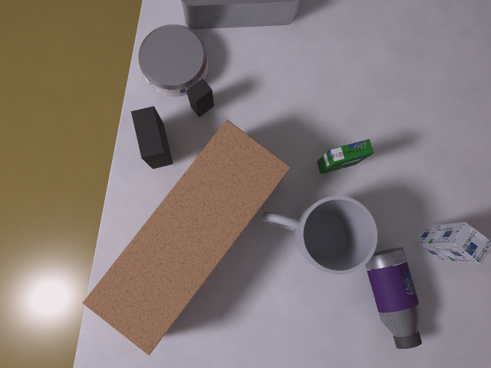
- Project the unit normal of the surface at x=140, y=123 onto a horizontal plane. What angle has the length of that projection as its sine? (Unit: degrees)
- 0 deg
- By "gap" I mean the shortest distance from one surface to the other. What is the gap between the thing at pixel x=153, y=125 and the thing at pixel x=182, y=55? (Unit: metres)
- 0.036 meters
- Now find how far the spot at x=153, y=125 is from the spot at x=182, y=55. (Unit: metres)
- 0.112 meters
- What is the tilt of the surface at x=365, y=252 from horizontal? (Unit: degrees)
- 87 deg
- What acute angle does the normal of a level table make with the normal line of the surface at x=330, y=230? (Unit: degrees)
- 0 deg
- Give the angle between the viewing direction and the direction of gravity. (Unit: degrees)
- 7 deg
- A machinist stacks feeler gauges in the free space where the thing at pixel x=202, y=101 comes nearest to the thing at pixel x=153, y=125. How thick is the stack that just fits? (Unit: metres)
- 0.041 meters
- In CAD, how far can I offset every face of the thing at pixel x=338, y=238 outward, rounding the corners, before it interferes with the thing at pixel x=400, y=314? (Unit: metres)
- 0.015 meters
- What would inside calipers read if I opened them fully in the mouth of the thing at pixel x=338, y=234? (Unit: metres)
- 0.075 meters
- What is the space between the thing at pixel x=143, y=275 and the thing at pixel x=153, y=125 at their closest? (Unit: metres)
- 0.034 meters
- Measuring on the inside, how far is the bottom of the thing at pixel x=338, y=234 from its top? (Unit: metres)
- 0.091 meters
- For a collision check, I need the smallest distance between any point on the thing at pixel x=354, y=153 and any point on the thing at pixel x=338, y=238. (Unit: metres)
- 0.037 meters
